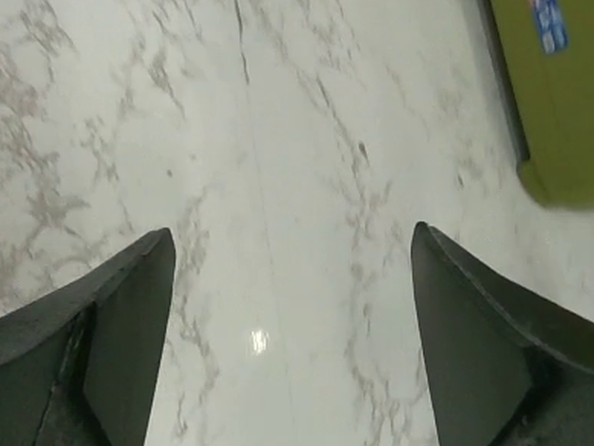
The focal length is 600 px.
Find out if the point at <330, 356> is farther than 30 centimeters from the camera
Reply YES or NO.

YES

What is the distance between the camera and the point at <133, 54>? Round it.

40 centimeters

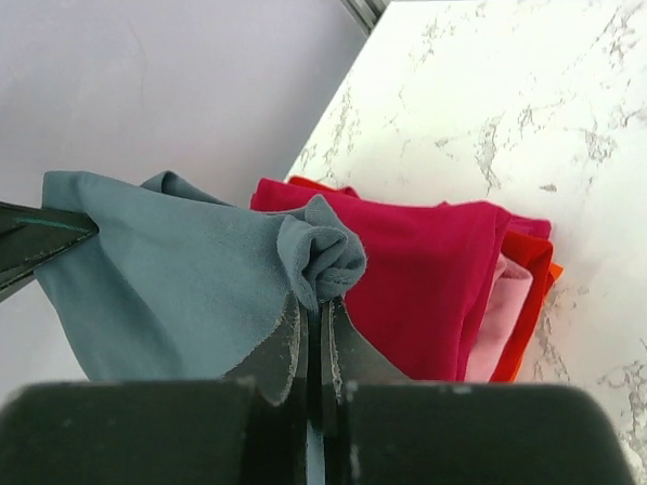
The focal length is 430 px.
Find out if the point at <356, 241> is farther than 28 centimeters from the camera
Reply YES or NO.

NO

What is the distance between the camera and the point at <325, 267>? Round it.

13 centimeters

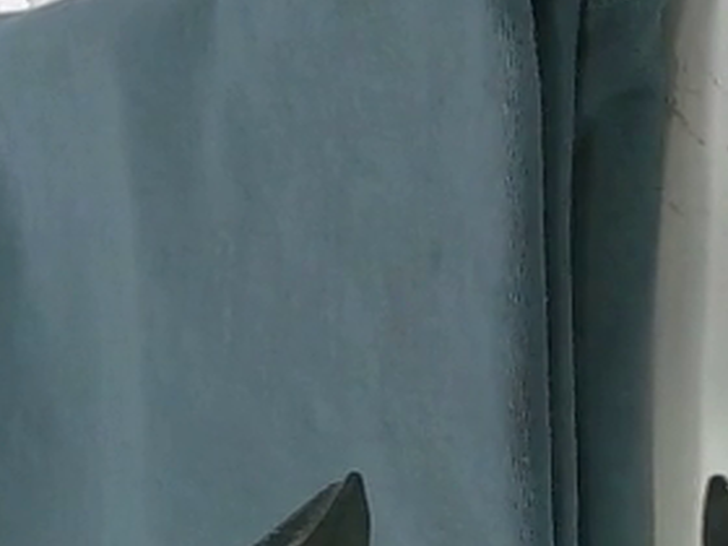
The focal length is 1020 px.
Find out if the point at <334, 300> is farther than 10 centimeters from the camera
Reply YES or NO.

YES

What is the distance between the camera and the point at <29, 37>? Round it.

30 centimeters

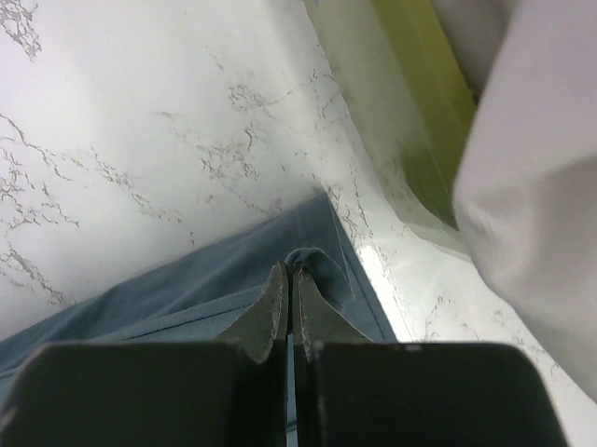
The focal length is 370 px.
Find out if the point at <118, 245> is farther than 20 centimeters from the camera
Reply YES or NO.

YES

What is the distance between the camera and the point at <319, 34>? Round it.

22 centimeters

